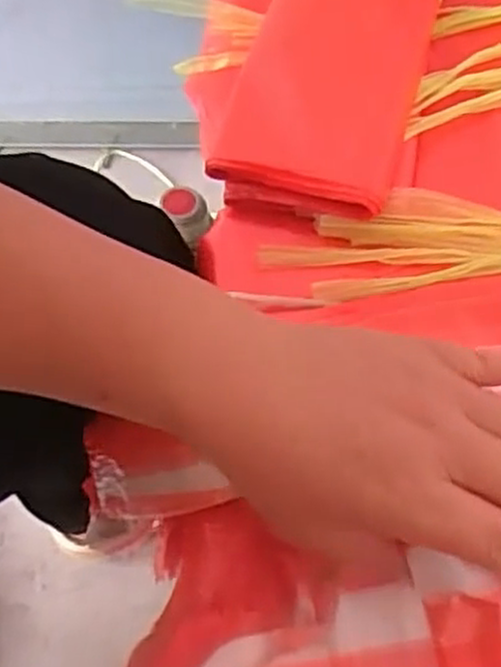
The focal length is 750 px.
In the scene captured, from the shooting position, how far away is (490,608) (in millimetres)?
305

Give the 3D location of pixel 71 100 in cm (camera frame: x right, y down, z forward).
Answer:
(-25.6, -33.8, 107.2)

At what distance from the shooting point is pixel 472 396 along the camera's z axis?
1.026ft

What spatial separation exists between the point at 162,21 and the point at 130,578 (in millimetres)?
672

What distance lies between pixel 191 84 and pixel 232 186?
0.398 ft

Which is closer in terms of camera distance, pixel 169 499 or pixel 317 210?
pixel 169 499

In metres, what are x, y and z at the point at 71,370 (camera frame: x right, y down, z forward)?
(-0.070, 0.013, 0.313)

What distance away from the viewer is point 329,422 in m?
0.29

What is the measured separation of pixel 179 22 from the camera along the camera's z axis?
37.58 inches

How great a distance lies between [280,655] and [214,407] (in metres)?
0.12

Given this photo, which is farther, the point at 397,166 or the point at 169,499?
the point at 397,166

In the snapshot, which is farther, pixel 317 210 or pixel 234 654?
pixel 317 210

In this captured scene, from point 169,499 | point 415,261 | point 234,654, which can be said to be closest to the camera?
point 234,654

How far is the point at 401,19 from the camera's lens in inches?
19.14

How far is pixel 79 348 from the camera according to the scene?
0.30 meters

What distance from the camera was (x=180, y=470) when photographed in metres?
0.39

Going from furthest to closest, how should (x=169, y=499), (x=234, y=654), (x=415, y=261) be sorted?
(x=415, y=261), (x=169, y=499), (x=234, y=654)

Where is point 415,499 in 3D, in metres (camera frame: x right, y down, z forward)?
(0.063, 0.062, 0.288)

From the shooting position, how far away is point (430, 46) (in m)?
0.51

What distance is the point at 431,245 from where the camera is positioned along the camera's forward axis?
0.43 meters

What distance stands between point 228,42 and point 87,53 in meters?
0.57

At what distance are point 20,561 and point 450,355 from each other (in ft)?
2.09

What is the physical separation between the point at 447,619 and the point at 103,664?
21.89 inches
